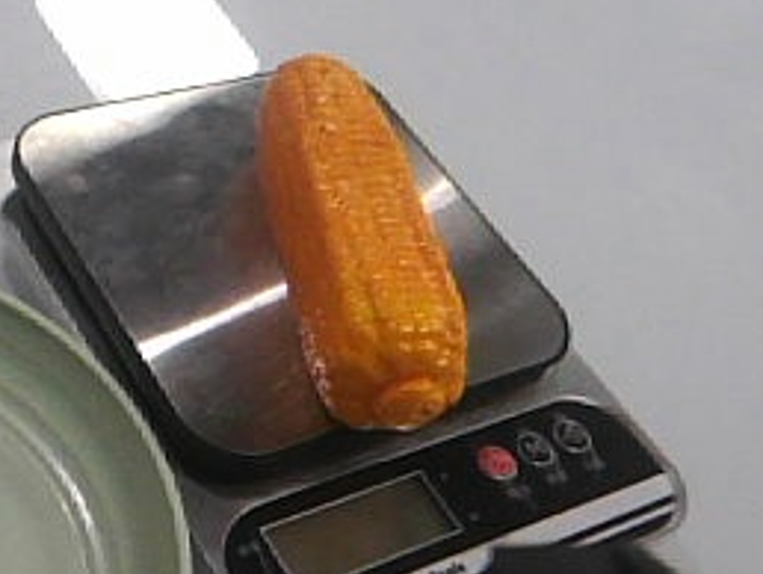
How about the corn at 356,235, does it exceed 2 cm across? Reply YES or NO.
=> YES
